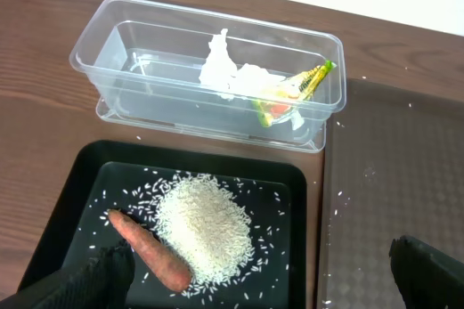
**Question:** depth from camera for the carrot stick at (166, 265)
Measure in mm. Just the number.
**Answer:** 299

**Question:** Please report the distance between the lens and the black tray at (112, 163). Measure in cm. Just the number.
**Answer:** 37.2

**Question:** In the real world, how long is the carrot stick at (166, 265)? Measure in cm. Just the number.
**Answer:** 12.4

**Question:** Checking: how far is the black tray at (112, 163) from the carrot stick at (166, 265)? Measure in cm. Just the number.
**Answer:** 15.6

